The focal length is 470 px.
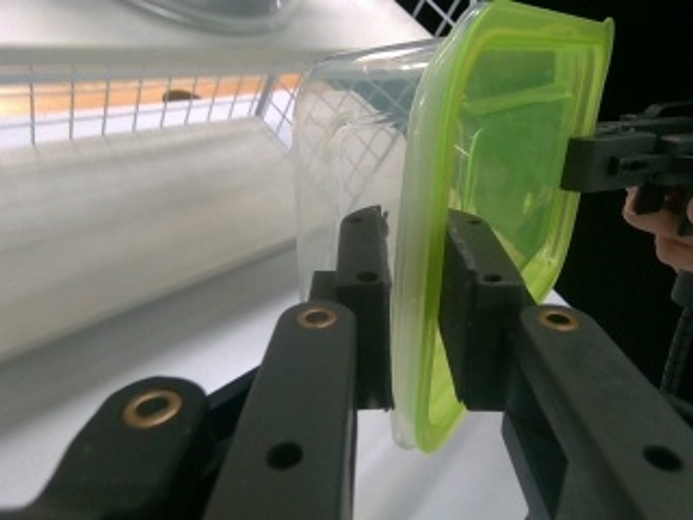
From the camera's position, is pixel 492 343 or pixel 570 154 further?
pixel 570 154

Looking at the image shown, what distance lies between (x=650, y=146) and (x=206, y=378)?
29.6 cm

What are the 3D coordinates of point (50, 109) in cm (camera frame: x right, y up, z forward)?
(-23.6, 12.1, 39.2)

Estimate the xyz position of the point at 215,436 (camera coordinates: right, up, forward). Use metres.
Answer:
(-0.018, -0.024, 0.066)

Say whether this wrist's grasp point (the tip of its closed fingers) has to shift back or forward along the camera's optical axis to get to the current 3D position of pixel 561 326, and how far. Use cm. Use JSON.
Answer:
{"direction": "back", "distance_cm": 3.3}

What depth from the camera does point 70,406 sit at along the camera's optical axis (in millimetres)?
284

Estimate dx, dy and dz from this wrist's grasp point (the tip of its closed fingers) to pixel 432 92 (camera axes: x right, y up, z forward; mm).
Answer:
(5, 29, -14)

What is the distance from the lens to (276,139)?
0.505m

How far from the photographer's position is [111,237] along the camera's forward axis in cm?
34.9

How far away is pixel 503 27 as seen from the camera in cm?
11.7

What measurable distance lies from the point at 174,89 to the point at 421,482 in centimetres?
41.8

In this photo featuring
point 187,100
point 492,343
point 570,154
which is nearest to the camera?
point 492,343

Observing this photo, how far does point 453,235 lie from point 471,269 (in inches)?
0.61

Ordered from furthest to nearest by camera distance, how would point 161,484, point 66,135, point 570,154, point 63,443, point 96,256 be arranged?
point 66,135 > point 96,256 > point 63,443 > point 570,154 > point 161,484

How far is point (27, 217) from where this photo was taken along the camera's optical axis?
33.0cm

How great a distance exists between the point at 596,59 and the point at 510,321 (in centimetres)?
15.7

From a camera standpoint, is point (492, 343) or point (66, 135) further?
point (66, 135)

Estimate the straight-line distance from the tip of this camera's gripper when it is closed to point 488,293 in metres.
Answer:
0.031

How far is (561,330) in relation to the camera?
0.073 m

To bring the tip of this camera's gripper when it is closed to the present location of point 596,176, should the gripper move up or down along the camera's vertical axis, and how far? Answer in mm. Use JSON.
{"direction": "up", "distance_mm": 32}

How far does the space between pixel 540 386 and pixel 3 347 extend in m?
0.307

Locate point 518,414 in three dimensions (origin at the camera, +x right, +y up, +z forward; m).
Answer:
(0.030, -0.027, 0.079)

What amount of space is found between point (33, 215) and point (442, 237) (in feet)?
1.082

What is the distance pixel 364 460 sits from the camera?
33.9 centimetres

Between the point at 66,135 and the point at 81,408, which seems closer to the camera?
the point at 81,408

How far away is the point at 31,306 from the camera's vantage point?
0.297 m

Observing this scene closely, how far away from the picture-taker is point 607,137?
19.7 cm
